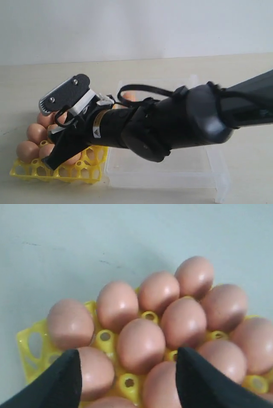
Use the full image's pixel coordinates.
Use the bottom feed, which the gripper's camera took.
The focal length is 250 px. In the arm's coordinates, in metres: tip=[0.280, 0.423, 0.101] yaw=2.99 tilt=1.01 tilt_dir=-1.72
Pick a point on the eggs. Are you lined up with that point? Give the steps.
Eggs: pixel (140, 345)
Where the gripper would land if it went straight down: (124, 404)
Error right in the picture: about 0.013 m
Error up in the picture: about 0.046 m
Picture right, in the arm's axes = (cos(yaw), sin(yaw)) = (cos(2.99), sin(2.99)) = (-0.989, 0.151)
Picture up, in the arm's axes = (-sin(yaw), cos(yaw)) = (-0.151, -0.989)
Move = error right * picture right + error up * picture up = 0.013 * (-0.989, 0.151) + 0.046 * (-0.151, -0.989) = (-0.020, -0.044) m
Goal = tip + move = (0.280, 0.423) + (-0.020, -0.044) = (0.260, 0.379) m
Distance to move = sqrt((-0.020)^2 + (-0.044)^2) = 0.048 m
Lined up (within 0.02 m)? 0.048 >= 0.02, so no
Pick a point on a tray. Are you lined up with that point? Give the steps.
Tray: pixel (31, 345)
Where the gripper would land if it went straight down: (124, 404)
Error right in the picture: about -0.097 m
Error up in the picture: about 0.071 m
Picture right, in the arm's axes = (cos(yaw), sin(yaw)) = (cos(2.99), sin(2.99)) = (-0.989, 0.151)
Picture up, in the arm's axes = (-sin(yaw), cos(yaw)) = (-0.151, -0.989)
Move = error right * picture right + error up * picture up = -0.097 * (-0.989, 0.151) + 0.071 * (-0.151, -0.989) = (0.085, -0.085) m
Goal = tip + move = (0.280, 0.423) + (0.085, -0.085) = (0.365, 0.338) m
Distance to move = sqrt(0.085^2 + (-0.085)^2) = 0.120 m
Lined up (within 0.02 m)? 0.120 >= 0.02, so no
